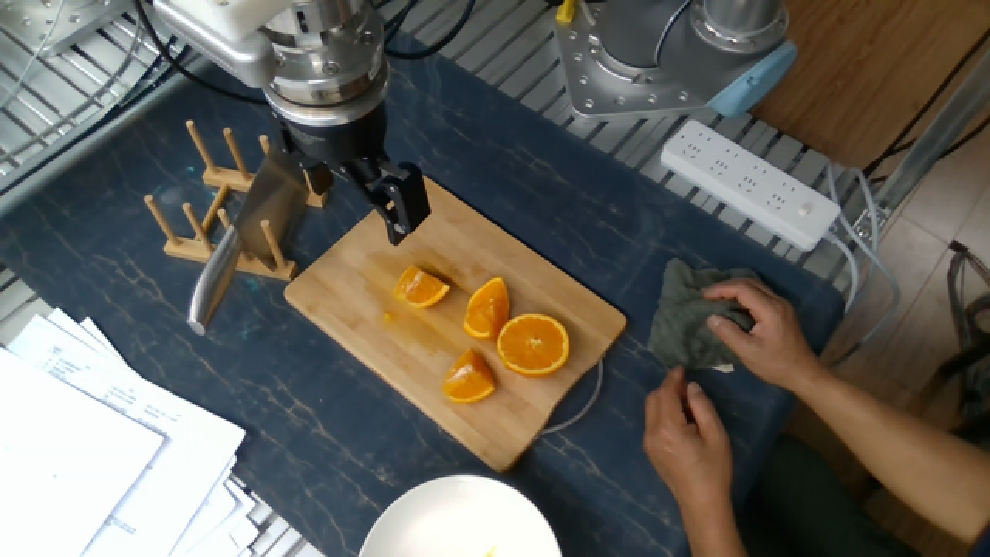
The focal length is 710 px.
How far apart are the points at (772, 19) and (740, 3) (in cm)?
4.7
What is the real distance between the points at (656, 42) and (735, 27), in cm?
12.7
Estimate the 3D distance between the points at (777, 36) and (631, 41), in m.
0.195
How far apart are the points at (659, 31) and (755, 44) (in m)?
0.132
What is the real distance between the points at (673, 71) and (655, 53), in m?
0.035
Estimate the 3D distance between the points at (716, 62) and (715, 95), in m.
0.047
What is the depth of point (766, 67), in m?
0.842
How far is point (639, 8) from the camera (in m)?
0.913
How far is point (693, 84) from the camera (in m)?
0.910
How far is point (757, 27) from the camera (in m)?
0.806
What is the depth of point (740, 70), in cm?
85.4
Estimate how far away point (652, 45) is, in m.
0.928
